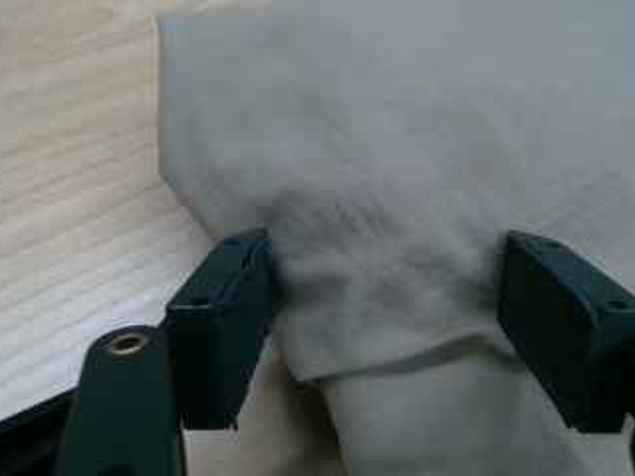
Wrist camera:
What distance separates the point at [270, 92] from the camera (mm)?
124
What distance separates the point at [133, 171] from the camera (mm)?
149
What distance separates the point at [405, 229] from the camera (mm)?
97
